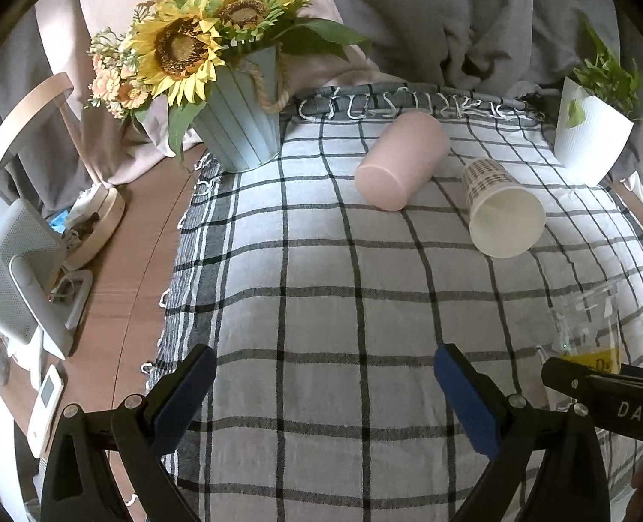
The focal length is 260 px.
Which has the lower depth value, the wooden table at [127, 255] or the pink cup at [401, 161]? The pink cup.
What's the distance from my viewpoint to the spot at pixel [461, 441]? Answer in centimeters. Approx. 13.0 cm.
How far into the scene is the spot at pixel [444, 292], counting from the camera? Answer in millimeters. Approx. 198 mm.
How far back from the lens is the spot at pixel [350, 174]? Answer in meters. Approx. 0.302 m.
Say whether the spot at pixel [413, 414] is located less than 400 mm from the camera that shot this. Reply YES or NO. YES.
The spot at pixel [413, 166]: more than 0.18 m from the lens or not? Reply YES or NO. YES.
